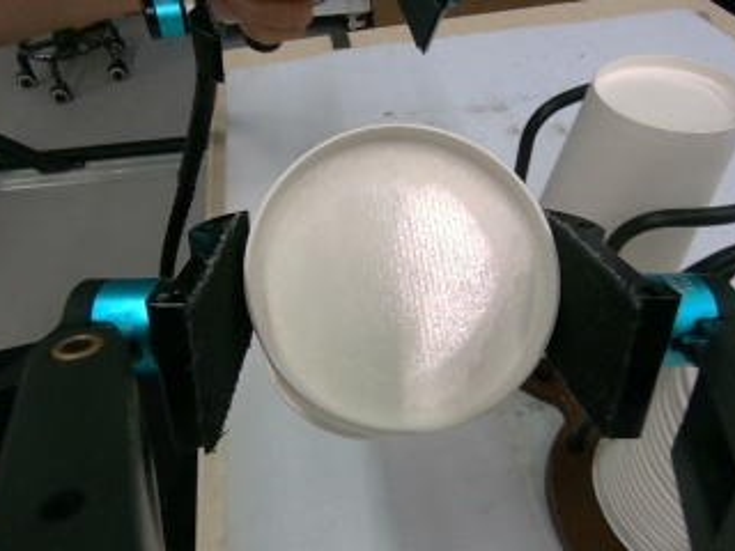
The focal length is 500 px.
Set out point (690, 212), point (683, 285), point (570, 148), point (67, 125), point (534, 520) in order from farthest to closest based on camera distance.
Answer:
1. point (67, 125)
2. point (534, 520)
3. point (570, 148)
4. point (690, 212)
5. point (683, 285)

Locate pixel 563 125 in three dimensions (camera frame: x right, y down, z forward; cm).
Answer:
(16.5, -12.7, 42.4)

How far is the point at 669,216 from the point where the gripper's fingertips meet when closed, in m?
0.115

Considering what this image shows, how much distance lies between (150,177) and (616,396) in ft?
4.969

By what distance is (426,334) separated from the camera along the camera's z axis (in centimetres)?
9.7

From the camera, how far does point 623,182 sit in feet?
0.608

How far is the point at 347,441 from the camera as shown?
25.4 cm

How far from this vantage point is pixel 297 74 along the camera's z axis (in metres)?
0.495

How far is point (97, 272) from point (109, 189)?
325 mm

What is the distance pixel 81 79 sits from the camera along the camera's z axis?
71.89 inches

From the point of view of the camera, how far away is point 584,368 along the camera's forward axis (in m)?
0.091

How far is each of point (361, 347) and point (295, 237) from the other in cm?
2.5

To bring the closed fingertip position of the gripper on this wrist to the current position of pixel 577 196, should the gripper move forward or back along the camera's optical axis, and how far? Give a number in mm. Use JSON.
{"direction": "forward", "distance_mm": 91}

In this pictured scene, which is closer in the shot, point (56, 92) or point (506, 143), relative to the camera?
point (506, 143)

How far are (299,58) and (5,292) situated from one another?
103.8 cm

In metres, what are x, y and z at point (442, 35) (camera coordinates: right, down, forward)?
(0.080, -0.259, 0.540)

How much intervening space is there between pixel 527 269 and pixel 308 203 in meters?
0.045

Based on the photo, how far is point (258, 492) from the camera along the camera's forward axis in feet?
0.783

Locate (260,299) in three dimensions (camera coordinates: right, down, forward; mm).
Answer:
(-20, 5, 95)

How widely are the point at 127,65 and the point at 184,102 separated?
0.414m

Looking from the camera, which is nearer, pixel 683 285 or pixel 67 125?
pixel 683 285

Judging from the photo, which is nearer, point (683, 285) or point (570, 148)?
point (683, 285)

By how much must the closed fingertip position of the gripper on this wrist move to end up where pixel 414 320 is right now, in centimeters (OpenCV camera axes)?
(0.4, 0.2, -1.5)

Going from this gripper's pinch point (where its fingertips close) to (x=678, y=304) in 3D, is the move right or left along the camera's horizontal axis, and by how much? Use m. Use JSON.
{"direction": "right", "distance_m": 0.041}

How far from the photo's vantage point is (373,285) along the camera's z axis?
0.098 metres

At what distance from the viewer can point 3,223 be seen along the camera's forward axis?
1304mm

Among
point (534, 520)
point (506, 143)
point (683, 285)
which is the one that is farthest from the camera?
point (506, 143)
